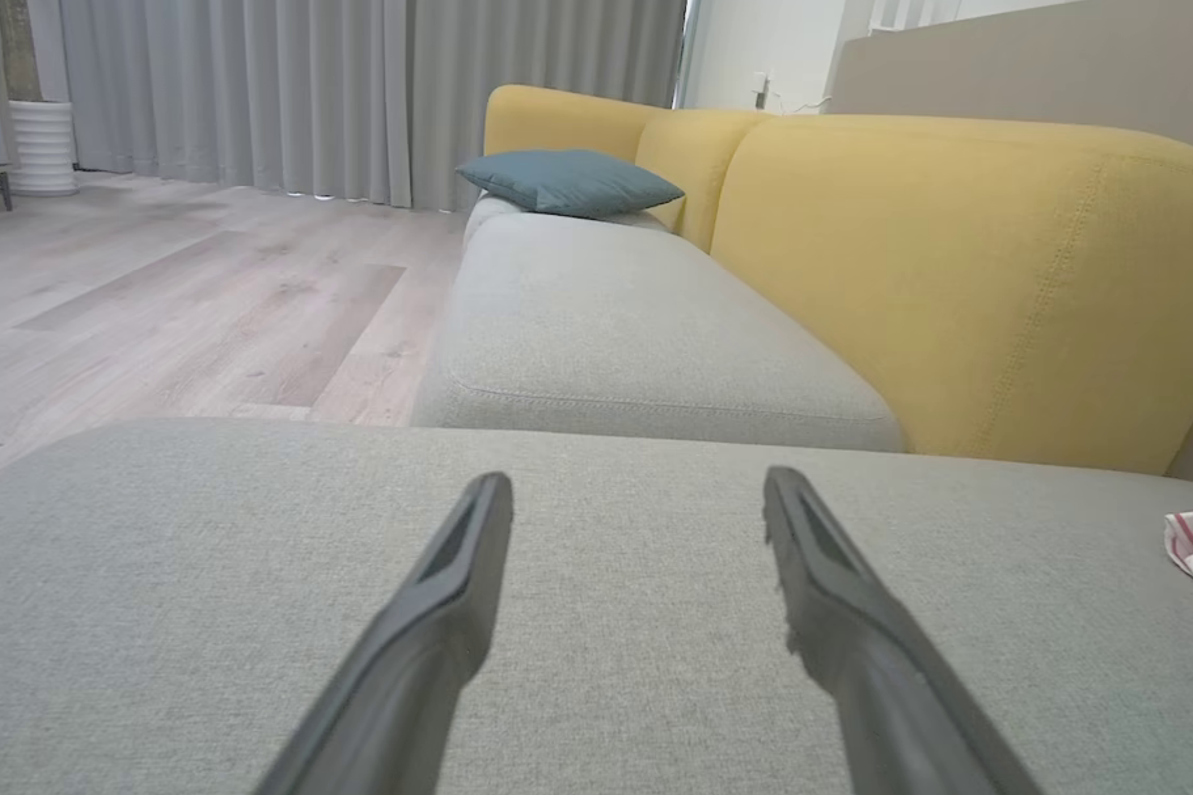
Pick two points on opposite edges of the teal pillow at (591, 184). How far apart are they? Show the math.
Real span ≈ 55.0 cm
Edges: (474, 184), (671, 184)
Apparent span = 671 - 474 = 197 px
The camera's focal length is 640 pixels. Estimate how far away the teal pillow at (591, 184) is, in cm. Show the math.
Depth = focal length · real span / apparent span = 640 · 55.0 / 197 = 178.7 cm
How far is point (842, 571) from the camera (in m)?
0.080
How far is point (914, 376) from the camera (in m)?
0.803
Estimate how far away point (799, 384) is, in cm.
74.6
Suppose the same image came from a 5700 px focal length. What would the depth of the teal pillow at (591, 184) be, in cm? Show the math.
Depth = focal length · real span / apparent span = 5700 · 55.0 / 197 = 1591.4 cm
